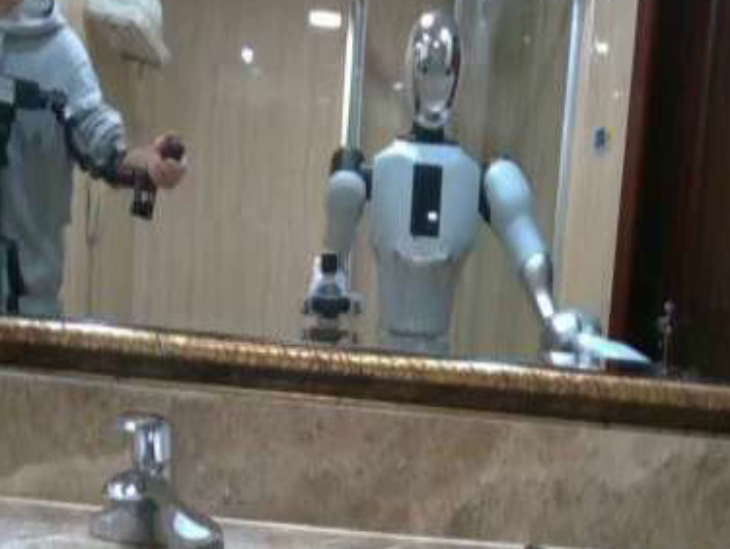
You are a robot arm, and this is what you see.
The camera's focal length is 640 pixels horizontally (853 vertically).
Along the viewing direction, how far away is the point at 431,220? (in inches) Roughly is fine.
30
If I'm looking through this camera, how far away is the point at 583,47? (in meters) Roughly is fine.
2.51
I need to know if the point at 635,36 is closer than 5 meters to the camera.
yes
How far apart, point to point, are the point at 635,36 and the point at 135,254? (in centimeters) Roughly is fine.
231
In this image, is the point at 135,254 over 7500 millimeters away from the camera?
no
